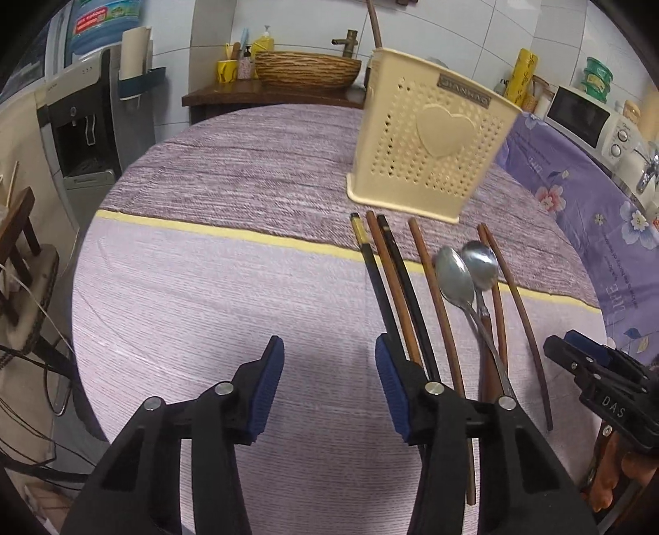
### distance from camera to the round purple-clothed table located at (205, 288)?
6.2 inches

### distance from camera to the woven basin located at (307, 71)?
23.1 inches

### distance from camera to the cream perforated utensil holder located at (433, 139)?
7.4 inches

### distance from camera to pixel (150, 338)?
4.9 inches

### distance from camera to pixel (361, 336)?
6.1 inches

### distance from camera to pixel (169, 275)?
6.2 inches

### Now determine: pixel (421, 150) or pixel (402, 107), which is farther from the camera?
Pixel (421, 150)

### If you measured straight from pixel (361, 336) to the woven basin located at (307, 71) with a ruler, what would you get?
31.5 inches

